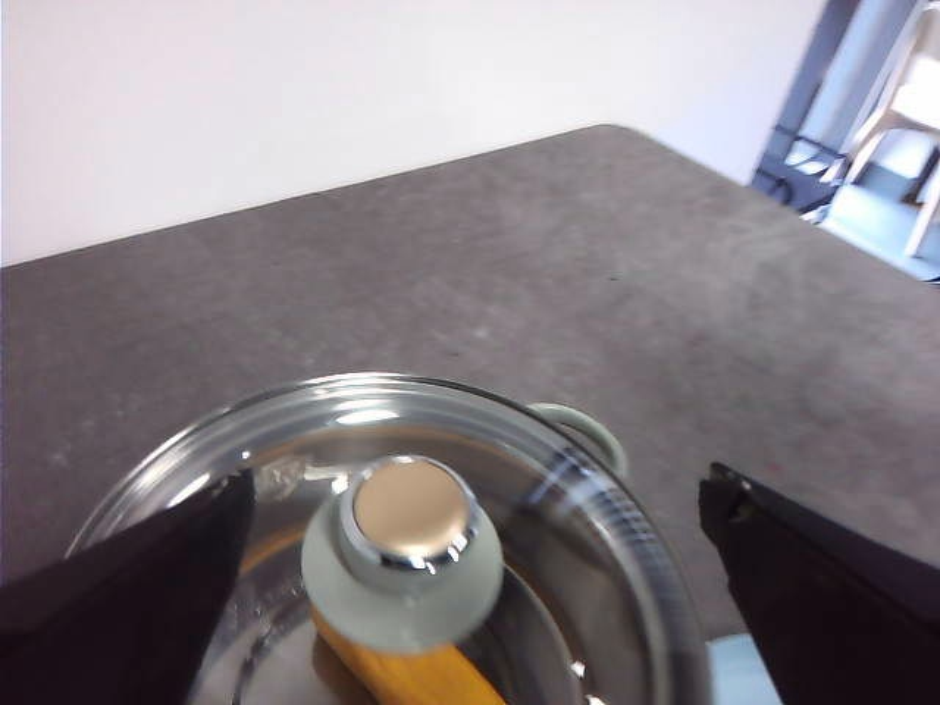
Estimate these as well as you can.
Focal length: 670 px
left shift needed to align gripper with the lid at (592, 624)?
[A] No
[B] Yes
[A]
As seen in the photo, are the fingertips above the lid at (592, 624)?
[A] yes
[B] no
[A]
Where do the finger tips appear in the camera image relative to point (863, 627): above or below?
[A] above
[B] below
[A]
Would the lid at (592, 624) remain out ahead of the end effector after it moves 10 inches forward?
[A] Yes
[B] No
[B]
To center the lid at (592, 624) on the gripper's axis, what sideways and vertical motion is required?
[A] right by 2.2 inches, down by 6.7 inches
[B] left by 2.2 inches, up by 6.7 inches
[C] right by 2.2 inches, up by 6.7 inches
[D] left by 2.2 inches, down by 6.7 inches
[A]
